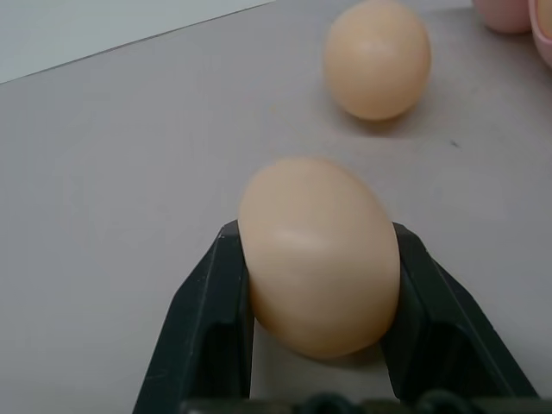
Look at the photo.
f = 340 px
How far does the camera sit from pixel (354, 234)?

Roughly 6.8 cm

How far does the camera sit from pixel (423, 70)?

Roughly 11.1 cm

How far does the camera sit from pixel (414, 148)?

Roughly 11.9 cm

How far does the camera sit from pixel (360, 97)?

Roughly 11.3 cm

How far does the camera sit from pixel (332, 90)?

Roughly 12.2 cm

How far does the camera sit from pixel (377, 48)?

Roughly 10.7 cm

